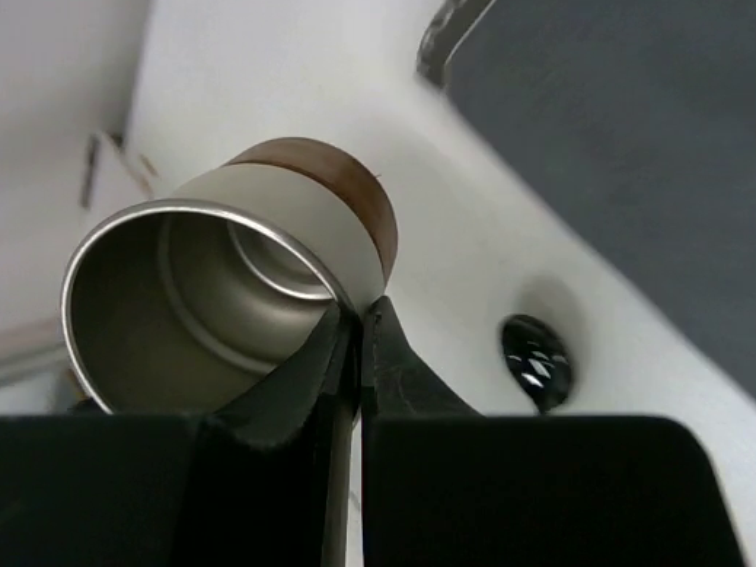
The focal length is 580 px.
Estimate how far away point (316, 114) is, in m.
0.355
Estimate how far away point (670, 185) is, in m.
0.224
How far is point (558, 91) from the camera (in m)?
0.247
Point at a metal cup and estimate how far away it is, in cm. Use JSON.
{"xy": [195, 290], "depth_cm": 17.5}
